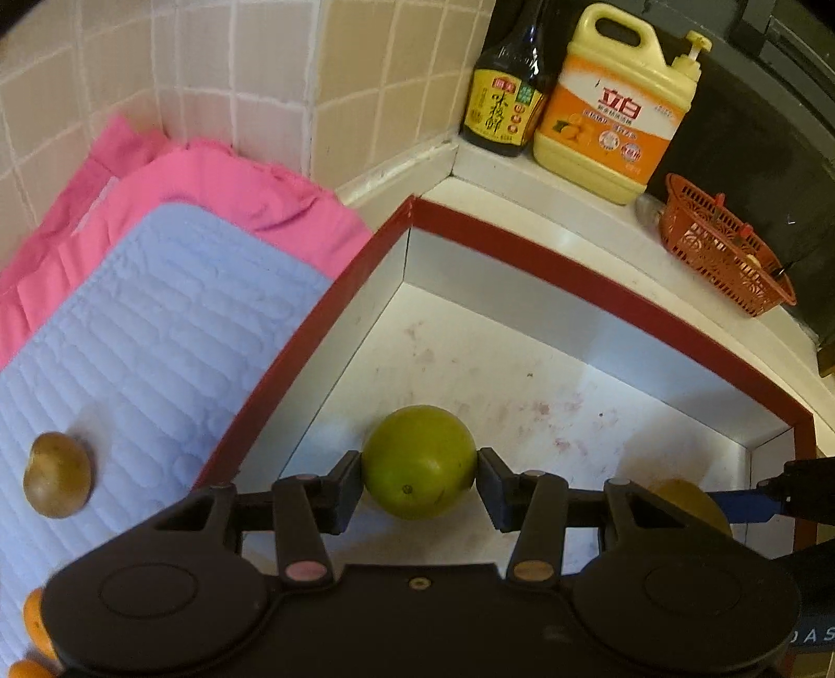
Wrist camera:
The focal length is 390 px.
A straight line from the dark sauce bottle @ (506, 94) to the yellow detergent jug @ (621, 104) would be 4.9in long.
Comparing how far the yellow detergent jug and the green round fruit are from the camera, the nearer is the green round fruit.
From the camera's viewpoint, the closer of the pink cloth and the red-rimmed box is the red-rimmed box.
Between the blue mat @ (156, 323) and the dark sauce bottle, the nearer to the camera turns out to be the blue mat.
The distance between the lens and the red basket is 12.2in.
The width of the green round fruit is 1.7in.
